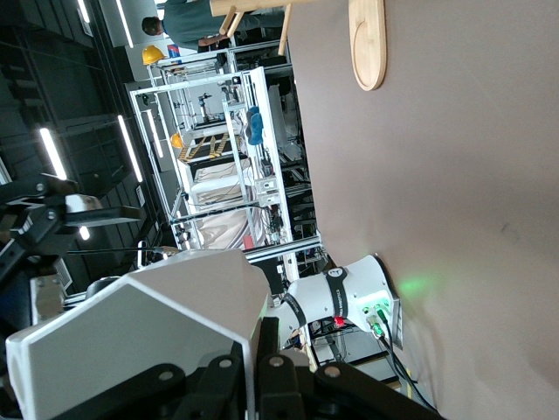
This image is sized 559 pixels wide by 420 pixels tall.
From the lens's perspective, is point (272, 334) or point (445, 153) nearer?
point (272, 334)

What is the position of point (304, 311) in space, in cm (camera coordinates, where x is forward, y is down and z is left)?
(89.9, 26.5, -6.0)

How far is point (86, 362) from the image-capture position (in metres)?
0.146

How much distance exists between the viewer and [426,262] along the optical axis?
0.658 m

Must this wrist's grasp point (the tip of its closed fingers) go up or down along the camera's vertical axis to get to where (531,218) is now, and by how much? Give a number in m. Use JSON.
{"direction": "up", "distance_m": 0.052}

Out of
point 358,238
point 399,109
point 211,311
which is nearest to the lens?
point 211,311

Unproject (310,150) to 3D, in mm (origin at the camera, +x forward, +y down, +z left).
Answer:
(1435, -259, -122)

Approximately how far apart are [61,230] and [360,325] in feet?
2.554

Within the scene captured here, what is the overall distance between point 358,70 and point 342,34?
5.73 inches

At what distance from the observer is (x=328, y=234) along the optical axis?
1469 millimetres

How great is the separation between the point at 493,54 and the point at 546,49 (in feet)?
0.218

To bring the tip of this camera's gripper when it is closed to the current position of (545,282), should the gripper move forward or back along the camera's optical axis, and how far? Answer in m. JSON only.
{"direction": "forward", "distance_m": 0.223}

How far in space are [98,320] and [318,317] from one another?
2.699 feet

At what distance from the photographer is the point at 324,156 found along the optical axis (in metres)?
1.231

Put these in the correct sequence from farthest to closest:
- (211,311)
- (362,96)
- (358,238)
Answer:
(358,238)
(362,96)
(211,311)

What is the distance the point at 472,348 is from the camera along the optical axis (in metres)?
0.565

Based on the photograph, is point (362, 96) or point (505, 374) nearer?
point (505, 374)

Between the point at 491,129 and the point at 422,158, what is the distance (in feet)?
0.563

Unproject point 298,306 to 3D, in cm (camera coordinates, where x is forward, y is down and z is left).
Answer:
(89.9, 25.3, -4.4)

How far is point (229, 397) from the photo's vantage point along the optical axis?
95 millimetres

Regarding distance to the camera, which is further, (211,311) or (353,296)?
(353,296)

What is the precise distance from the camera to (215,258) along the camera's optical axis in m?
0.185

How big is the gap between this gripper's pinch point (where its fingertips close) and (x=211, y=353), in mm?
46

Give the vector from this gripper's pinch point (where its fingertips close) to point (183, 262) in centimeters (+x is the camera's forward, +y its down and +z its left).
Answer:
(1.1, -3.4, 4.0)

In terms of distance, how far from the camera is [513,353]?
0.468m

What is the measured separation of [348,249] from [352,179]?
1.054 ft

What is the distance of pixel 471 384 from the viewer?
597mm
